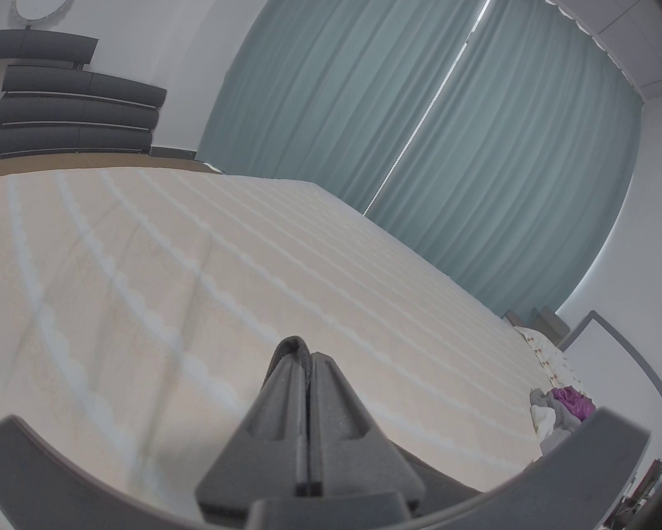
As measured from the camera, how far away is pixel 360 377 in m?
0.22

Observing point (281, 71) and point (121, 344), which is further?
point (281, 71)

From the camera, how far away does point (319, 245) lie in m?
0.45

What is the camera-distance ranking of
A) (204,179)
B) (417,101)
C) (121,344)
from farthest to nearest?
1. (417,101)
2. (204,179)
3. (121,344)

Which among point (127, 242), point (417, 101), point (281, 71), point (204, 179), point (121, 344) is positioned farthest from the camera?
point (281, 71)

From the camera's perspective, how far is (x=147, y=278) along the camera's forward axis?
0.524ft

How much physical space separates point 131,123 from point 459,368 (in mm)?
2102

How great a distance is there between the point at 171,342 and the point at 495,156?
5.421 feet

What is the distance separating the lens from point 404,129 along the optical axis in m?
1.16

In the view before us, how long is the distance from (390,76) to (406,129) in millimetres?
377

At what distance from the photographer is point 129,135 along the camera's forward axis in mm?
950

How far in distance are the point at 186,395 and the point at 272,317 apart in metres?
0.12

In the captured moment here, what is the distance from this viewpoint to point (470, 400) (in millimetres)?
287

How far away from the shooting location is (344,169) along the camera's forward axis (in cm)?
134.8

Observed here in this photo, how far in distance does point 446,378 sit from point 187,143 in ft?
7.36

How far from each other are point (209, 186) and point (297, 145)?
1.20 metres

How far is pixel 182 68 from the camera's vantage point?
95.3cm

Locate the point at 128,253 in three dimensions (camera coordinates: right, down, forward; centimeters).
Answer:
(-20.9, -0.8, 16.3)

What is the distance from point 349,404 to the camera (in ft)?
0.21

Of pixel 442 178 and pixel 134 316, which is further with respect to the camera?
pixel 442 178

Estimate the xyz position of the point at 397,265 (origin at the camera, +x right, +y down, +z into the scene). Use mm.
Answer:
(210, 3, 668)

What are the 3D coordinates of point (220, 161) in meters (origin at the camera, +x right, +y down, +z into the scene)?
(-0.960, -0.898, 1.576)

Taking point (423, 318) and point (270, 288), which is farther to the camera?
point (423, 318)
